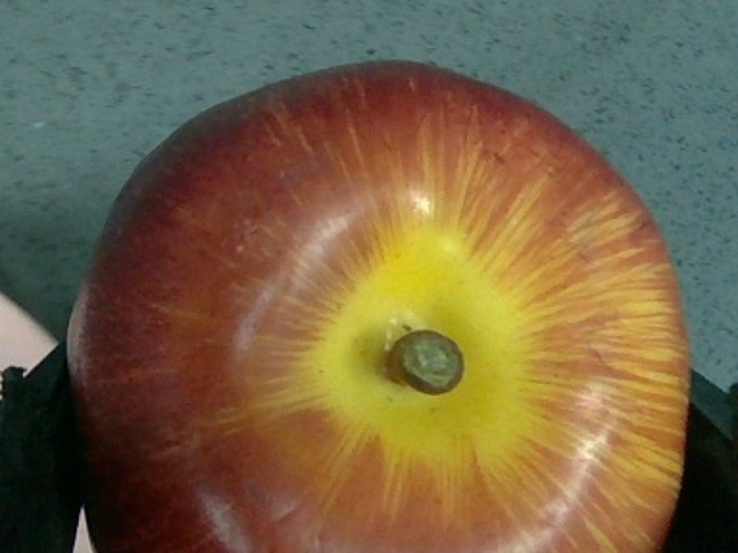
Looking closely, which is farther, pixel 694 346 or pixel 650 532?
pixel 694 346

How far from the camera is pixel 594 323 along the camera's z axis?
0.265 feet

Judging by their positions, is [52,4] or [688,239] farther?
[688,239]

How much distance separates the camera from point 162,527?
7.3 cm

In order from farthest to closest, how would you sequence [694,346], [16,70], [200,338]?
[694,346]
[16,70]
[200,338]

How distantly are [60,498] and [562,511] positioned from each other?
5.3cm

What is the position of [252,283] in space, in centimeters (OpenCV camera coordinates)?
(-1.1, 0.1, 7.4)

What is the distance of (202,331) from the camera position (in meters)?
0.074

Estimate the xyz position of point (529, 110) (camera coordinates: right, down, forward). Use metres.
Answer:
(0.018, -0.019, 0.089)

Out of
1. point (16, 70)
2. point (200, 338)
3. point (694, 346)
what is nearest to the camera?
point (200, 338)

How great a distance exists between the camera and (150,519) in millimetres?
74

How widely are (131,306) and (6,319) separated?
0.400ft

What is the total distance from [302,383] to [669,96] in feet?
0.950

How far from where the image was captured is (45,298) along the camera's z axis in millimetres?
210

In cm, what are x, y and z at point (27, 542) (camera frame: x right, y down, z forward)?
(-3.5, 2.7, 7.6)

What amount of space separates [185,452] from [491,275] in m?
0.035

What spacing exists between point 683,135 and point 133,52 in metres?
0.216

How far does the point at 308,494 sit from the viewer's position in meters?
0.072

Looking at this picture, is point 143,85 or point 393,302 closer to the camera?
point 393,302

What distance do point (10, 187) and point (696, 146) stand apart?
258mm

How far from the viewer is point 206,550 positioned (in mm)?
72

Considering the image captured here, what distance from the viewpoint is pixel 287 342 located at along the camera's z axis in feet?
0.245

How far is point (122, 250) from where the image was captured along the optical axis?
0.080 metres
